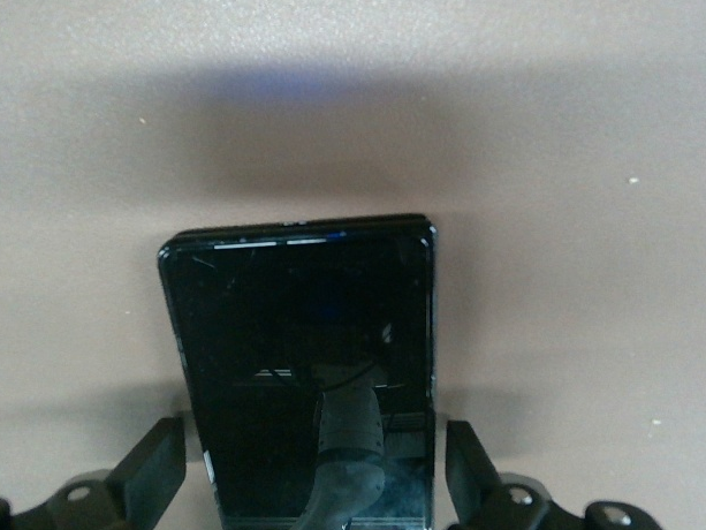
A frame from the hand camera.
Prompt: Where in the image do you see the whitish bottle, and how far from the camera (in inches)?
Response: There isn't a whitish bottle in this view.

